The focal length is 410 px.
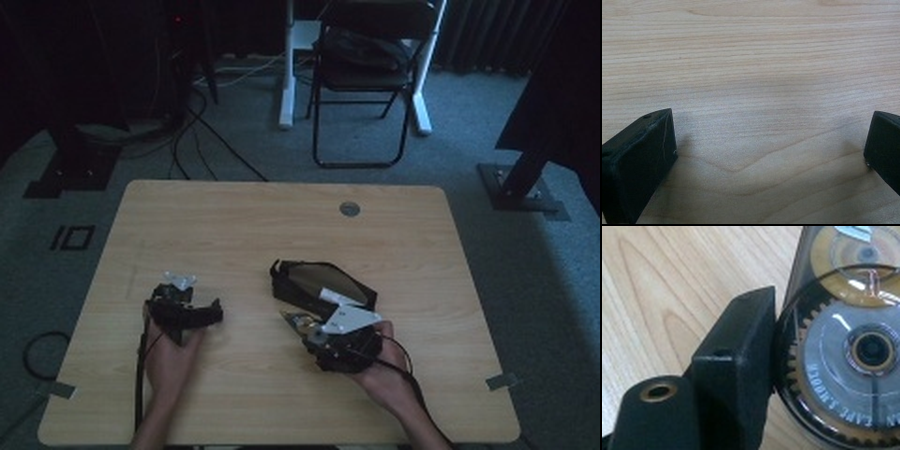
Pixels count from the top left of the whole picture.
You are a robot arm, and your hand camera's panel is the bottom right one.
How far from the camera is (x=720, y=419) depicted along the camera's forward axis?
0.078 m

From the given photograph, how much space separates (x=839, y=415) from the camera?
0.284 feet

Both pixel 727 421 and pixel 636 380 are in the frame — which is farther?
pixel 636 380

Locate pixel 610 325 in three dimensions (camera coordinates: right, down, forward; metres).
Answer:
(-0.059, -0.006, 0.189)

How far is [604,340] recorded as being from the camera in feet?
0.611

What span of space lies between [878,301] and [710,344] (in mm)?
38

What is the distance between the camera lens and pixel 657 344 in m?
0.184

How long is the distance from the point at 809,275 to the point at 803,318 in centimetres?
1.3

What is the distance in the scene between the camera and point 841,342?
88mm

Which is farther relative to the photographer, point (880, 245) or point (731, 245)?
point (731, 245)

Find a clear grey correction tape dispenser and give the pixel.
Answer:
[857, 247]

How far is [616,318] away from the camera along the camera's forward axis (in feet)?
0.626

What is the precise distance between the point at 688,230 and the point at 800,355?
0.140 meters

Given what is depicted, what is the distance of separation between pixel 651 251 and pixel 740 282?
0.047 m

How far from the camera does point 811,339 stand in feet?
0.297

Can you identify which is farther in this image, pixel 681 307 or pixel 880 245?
pixel 681 307

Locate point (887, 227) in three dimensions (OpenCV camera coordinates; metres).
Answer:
(0.036, -0.030, 0.102)

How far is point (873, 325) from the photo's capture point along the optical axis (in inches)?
3.41
